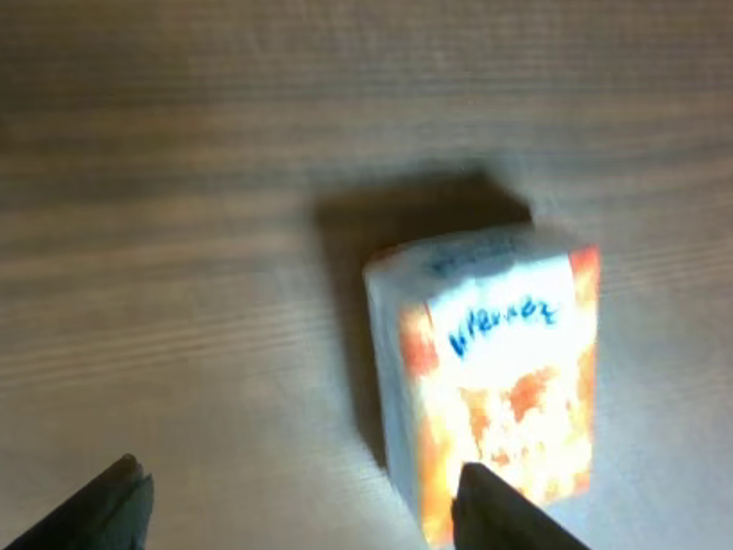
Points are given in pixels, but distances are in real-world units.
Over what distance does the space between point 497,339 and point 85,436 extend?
0.10 metres

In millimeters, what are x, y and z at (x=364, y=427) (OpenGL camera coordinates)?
(-1, -44, -168)

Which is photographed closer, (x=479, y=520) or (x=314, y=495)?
(x=479, y=520)

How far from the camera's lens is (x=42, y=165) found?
0.372 ft

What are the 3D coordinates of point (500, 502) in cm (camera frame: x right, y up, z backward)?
(1.8, -3.0, -8.0)

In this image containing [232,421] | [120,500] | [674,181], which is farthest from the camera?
[674,181]

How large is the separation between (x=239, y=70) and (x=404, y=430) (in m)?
0.09

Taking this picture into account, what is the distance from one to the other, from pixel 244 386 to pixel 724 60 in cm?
15.4

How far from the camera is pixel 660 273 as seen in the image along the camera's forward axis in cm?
18.6

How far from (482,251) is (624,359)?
8.0 cm

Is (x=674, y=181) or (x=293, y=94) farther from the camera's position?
(x=674, y=181)

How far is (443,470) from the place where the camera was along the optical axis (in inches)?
5.69

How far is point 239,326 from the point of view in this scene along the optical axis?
0.14m

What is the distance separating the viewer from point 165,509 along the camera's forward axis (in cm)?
15.4

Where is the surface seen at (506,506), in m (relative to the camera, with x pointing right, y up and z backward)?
(0.018, -0.030, -0.078)

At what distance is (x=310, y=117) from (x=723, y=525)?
24.0cm

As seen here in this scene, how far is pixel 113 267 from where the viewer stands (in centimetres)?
12.6

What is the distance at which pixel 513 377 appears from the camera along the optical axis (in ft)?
0.47

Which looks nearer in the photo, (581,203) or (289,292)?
(289,292)

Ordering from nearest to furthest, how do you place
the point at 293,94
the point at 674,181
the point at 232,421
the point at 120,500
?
1. the point at 120,500
2. the point at 293,94
3. the point at 232,421
4. the point at 674,181

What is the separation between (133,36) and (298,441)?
4.35 inches

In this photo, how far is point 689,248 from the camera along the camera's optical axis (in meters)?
0.19

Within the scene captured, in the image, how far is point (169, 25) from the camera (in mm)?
113
